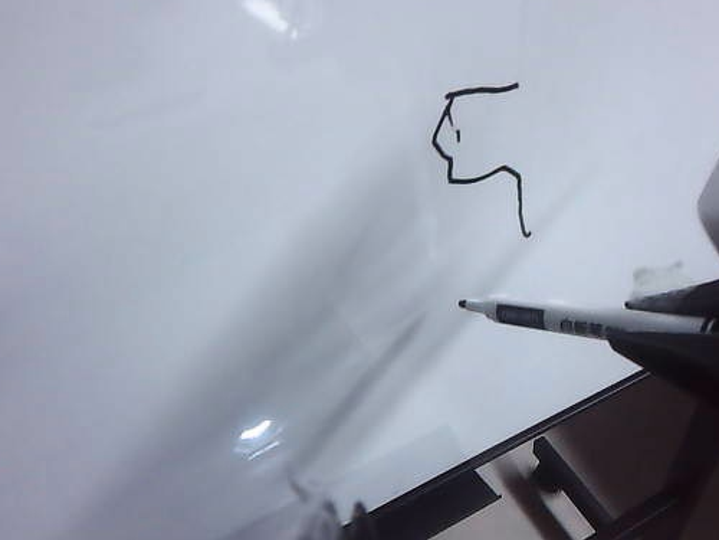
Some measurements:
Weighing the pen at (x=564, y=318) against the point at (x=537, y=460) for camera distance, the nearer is the pen at (x=564, y=318).
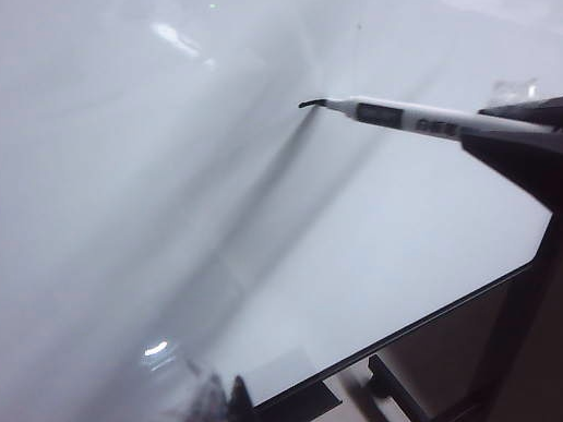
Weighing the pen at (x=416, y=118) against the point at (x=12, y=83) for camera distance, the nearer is the point at (x=12, y=83).
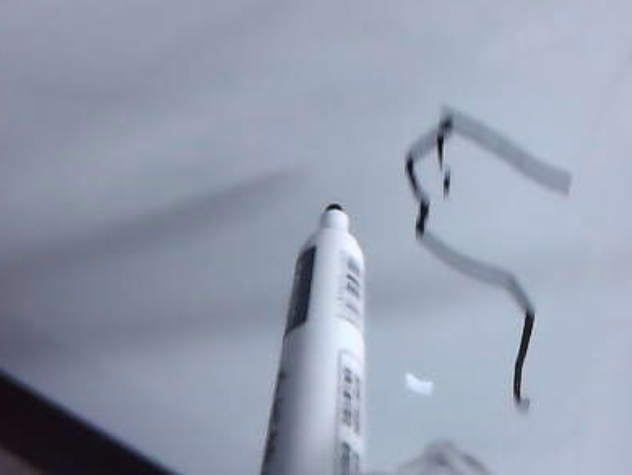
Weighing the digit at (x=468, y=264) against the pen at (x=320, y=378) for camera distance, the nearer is the pen.
